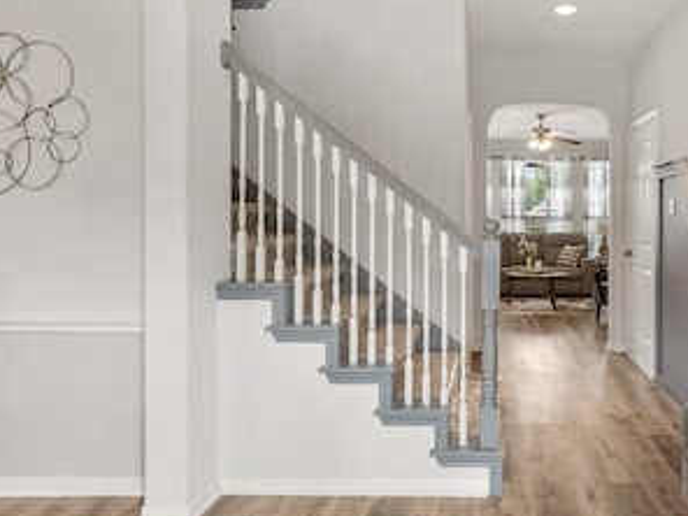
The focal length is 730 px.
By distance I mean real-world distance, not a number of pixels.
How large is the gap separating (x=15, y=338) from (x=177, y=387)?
2.95ft

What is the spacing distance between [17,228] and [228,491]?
150 centimetres

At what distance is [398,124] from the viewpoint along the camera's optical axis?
4.83 meters

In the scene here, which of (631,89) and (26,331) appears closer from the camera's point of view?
(26,331)

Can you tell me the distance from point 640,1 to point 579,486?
10.0 ft

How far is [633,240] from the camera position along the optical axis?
6.05m

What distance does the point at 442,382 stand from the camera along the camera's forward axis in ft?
11.0

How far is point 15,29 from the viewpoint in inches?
138

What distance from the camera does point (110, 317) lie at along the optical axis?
11.5 ft

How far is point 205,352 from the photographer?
333 cm

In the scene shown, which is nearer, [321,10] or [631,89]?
[321,10]

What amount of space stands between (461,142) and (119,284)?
2347mm

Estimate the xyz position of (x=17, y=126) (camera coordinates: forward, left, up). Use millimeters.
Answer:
(3532, 1399, 593)

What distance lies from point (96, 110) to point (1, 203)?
1.96ft

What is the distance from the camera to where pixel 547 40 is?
5632 mm

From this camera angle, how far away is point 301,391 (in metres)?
3.44

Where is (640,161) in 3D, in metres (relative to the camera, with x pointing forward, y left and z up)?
(5.75, -2.47, 0.80)

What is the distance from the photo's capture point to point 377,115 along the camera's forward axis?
485 centimetres

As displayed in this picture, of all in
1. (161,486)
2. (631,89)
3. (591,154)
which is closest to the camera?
(161,486)

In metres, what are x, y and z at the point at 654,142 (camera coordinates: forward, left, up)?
(5.24, -2.37, 0.88)

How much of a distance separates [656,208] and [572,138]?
640cm

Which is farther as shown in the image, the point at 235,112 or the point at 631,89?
the point at 631,89

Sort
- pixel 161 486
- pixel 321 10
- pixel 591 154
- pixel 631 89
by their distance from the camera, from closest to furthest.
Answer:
pixel 161 486, pixel 321 10, pixel 631 89, pixel 591 154
